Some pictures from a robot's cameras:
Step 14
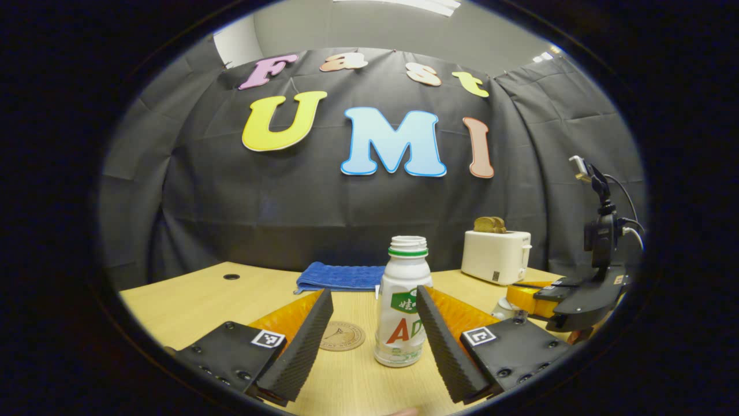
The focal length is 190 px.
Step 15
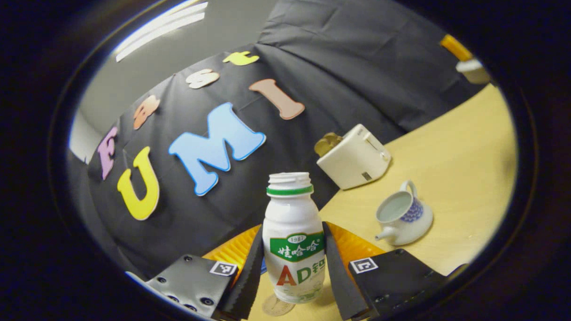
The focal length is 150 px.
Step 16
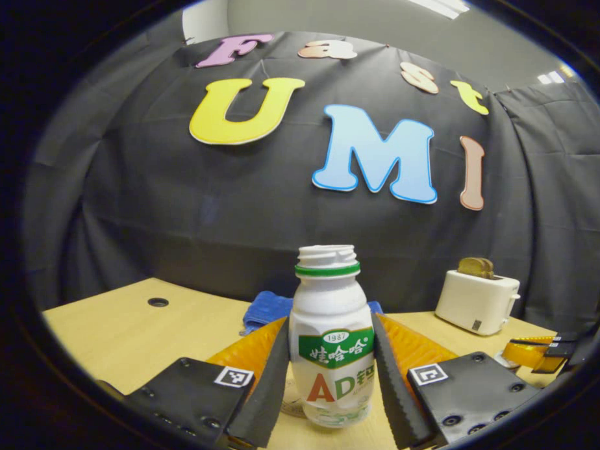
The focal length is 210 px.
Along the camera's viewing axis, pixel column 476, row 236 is 52cm out.
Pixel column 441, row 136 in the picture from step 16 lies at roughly 53cm from the camera.
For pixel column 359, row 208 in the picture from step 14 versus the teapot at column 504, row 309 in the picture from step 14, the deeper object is pixel column 359, row 208 in the picture from step 14.
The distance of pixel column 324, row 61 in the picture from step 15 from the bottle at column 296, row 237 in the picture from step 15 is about 79cm.
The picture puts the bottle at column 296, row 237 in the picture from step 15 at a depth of 10cm.
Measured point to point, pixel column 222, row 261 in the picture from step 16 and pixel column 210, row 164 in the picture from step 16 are 30cm apart.
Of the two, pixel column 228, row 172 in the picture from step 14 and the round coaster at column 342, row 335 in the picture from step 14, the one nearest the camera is the round coaster at column 342, row 335 in the picture from step 14.
